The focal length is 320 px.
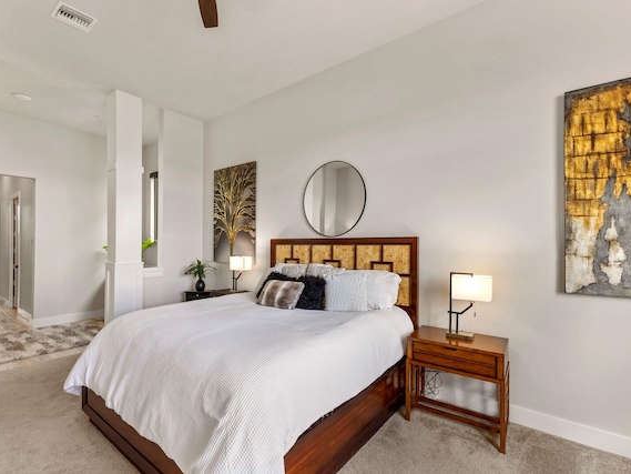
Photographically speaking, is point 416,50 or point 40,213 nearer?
point 416,50

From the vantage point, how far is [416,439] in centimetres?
224

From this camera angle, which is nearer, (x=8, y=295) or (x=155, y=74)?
(x=155, y=74)

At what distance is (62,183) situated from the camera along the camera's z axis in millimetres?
5344

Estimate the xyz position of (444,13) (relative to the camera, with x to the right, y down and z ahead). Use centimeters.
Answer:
(109, -188, 275)

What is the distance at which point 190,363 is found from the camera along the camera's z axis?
1621 millimetres

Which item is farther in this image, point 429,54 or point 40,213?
point 40,213

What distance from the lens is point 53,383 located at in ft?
10.1

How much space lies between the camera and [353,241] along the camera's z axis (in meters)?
3.32

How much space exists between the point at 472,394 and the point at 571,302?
102cm

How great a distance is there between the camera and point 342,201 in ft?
11.4

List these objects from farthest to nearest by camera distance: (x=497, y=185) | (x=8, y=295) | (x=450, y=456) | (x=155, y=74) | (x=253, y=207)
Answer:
1. (x=8, y=295)
2. (x=253, y=207)
3. (x=155, y=74)
4. (x=497, y=185)
5. (x=450, y=456)

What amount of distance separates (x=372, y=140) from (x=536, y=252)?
1731 millimetres

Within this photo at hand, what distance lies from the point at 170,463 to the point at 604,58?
359 centimetres

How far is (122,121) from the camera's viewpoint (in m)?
4.03

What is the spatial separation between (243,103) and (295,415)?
162 inches

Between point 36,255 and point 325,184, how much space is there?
188 inches

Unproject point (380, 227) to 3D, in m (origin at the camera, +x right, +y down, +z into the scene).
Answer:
(0.64, -0.10, 3.18)

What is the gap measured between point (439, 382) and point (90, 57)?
4572mm

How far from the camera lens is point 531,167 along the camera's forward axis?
7.89 ft

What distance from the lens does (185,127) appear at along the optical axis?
4910mm

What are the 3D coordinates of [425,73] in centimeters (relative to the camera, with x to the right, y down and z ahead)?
(99, -146, 292)

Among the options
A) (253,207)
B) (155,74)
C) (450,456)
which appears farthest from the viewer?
(253,207)
